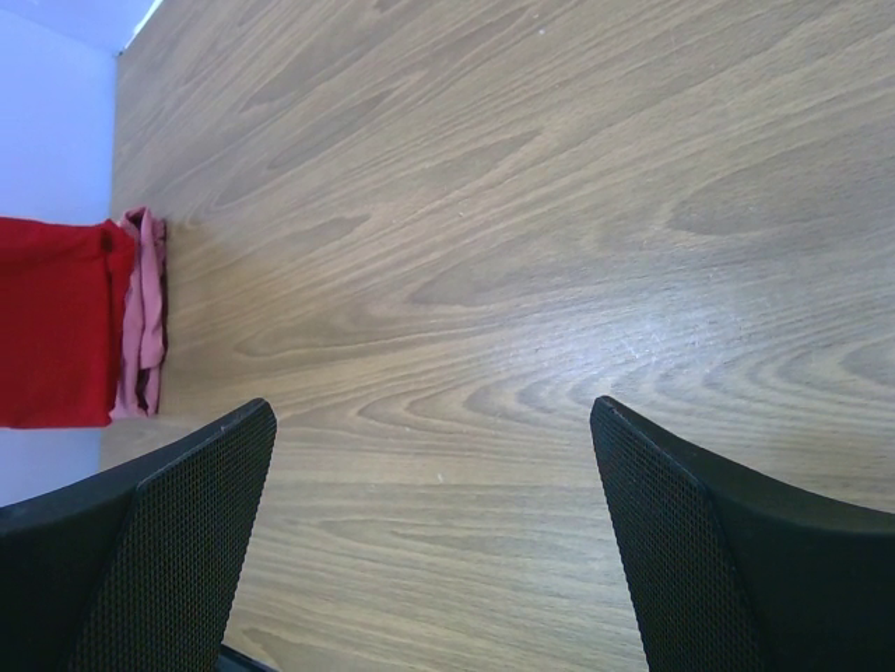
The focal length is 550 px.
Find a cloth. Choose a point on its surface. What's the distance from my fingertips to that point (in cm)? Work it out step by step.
Where the fingertips would meet: pixel (428, 411), depth: about 14.9 cm
Cloth: pixel (63, 273), depth: about 56.5 cm
Ahead = object depth - fingertip depth = 56.5 - 14.9 = 41.6 cm
Right of the fingertips: about -39.7 cm
Down from the fingertips: about -8.7 cm
Straight-line distance = sqrt(ahead^2 + right^2 + down^2) = sqrt(41.6^2 + (-39.7)^2 + (-8.7)^2) = 58.2 cm
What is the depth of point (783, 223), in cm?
20.5
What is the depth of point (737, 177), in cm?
21.7
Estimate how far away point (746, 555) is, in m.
0.072
